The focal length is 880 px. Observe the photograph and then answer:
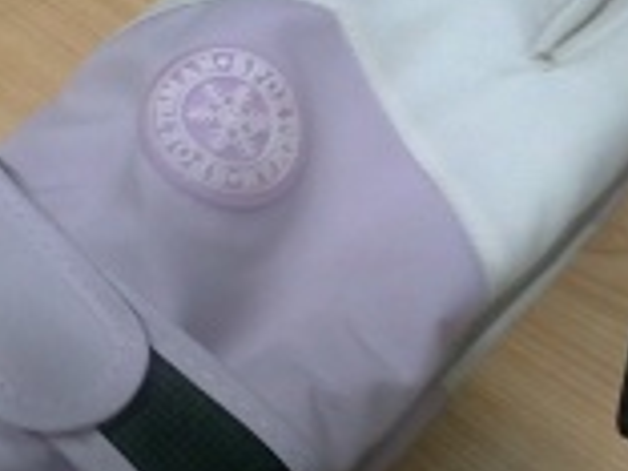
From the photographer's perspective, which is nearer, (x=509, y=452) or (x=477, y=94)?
(x=477, y=94)

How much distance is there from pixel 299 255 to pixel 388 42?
0.050 m

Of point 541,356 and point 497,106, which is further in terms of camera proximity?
point 541,356

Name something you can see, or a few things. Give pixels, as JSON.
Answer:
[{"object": "strap", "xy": [18, 299]}]

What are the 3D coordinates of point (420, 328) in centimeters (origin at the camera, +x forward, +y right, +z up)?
(15.9, 1.8, -1.7)

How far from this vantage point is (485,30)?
18.4 cm

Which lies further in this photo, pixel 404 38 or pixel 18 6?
pixel 18 6

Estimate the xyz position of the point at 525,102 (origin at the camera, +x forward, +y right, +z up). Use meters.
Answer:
(0.178, 0.041, 0.026)

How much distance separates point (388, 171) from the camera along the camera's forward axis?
168 mm

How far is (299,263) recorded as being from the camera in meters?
0.160

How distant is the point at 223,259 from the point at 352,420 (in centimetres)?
3.6

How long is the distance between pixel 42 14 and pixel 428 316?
0.593ft

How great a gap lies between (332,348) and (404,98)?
0.053 metres

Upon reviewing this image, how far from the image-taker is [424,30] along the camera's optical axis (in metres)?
0.183

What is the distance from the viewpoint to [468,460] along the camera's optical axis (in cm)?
19.6

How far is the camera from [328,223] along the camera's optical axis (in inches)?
6.41

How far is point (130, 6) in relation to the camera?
28.3 cm

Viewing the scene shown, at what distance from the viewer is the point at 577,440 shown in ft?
0.662
